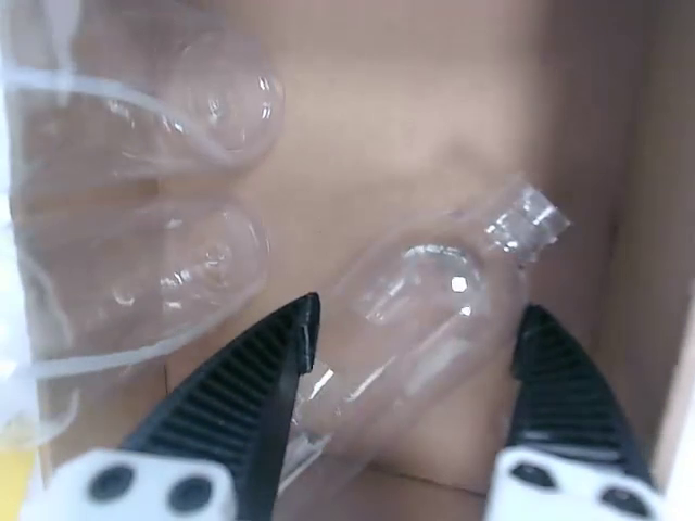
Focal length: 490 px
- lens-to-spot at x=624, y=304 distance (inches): 5.1
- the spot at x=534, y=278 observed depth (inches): 5.9
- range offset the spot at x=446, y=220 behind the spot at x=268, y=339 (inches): 1.5
